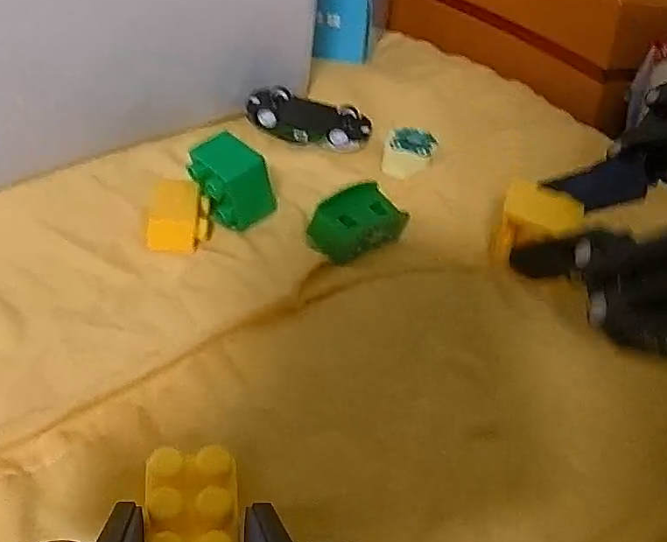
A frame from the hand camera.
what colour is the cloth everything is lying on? yellowish orange
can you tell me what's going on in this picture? two robot grippers are working over a cloth-covered surface scattered with toy blocks and an upturned toy car, and each gripper is at a yellow block.
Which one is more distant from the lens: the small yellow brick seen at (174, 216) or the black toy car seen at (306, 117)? black toy car
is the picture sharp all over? no, it's a bit soft overall and the gripper on the right looks blurry.
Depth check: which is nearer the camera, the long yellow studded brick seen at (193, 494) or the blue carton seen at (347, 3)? long yellow studded brick
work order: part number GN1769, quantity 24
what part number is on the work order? the part number is GN1769.
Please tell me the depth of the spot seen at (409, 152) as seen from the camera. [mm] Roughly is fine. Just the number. 311
